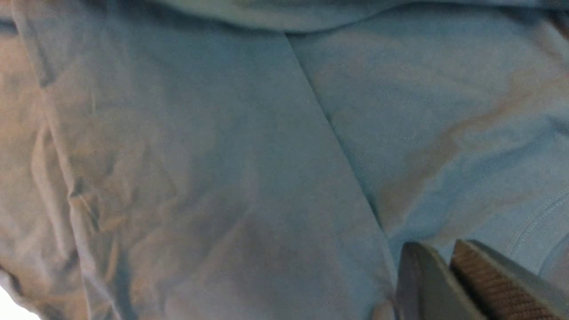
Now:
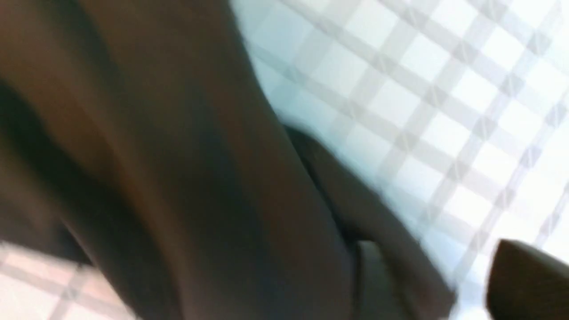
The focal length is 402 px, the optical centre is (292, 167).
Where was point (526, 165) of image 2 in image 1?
out of view
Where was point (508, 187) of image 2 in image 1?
out of view
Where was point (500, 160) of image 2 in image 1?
out of view
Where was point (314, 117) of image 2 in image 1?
out of view
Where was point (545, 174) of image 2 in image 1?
out of view
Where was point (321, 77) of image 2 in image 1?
out of view
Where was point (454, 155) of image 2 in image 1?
out of view
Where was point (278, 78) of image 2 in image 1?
out of view
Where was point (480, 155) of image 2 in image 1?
out of view
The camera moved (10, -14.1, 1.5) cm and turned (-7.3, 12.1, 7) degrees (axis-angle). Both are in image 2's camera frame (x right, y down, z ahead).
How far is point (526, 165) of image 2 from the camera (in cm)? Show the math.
Same point in image 1: out of view, so can't triangulate
Depth by eye ≈ 28.1 cm
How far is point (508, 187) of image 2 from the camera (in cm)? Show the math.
Same point in image 1: out of view, so can't triangulate
Depth by eye ≈ 28.1 cm
